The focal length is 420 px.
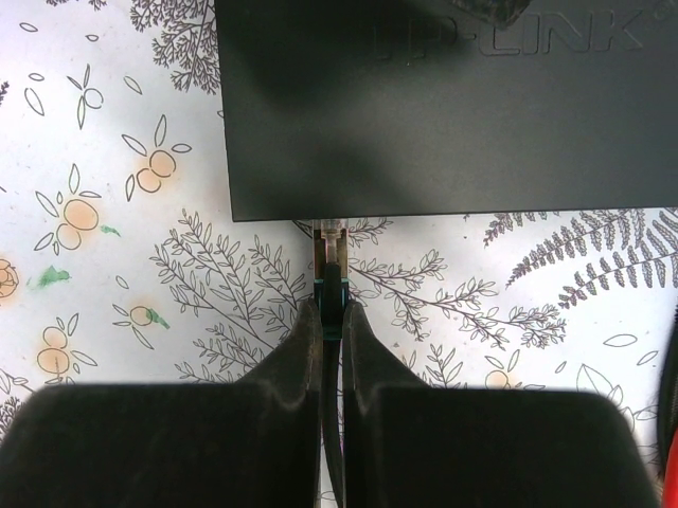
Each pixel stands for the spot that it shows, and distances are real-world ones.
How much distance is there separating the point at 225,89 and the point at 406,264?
0.276 feet

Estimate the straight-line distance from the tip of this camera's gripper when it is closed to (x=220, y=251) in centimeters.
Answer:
4.8

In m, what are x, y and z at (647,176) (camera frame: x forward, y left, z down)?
(0.121, -0.091, -0.024)

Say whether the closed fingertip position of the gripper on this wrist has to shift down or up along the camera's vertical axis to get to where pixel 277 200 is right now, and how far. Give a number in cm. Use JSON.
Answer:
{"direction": "up", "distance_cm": 3.6}

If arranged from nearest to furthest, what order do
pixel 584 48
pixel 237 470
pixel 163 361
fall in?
pixel 237 470, pixel 584 48, pixel 163 361

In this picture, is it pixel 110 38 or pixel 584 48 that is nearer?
pixel 584 48

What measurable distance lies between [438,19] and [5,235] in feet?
0.55

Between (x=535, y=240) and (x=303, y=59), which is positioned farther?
(x=535, y=240)

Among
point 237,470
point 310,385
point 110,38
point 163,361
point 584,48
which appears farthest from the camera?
point 163,361

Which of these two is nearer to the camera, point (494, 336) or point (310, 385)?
point (310, 385)

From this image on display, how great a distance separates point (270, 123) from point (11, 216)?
0.360 feet

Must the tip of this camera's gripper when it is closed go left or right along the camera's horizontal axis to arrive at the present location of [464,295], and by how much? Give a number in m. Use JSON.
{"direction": "right", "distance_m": 0.048}

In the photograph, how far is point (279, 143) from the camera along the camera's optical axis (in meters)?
0.12

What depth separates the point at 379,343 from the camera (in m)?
0.10

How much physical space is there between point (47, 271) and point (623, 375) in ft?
0.74

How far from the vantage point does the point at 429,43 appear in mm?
114

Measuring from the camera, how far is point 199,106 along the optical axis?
14.3cm

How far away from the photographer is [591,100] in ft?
0.38

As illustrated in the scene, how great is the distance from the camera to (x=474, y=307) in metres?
0.16

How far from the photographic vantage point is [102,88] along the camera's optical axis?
0.466 feet

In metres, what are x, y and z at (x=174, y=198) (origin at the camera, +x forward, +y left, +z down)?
(0.150, 0.060, -0.022)

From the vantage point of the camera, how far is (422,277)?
15.5 cm

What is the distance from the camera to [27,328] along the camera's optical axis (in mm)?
161

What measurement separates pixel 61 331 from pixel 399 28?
163 millimetres

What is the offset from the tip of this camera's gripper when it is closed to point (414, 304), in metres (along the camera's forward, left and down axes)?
(0.008, -0.030, -0.002)

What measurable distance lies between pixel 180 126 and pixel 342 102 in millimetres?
63

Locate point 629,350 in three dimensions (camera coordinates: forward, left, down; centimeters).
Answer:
(16.0, -11.3, 3.6)
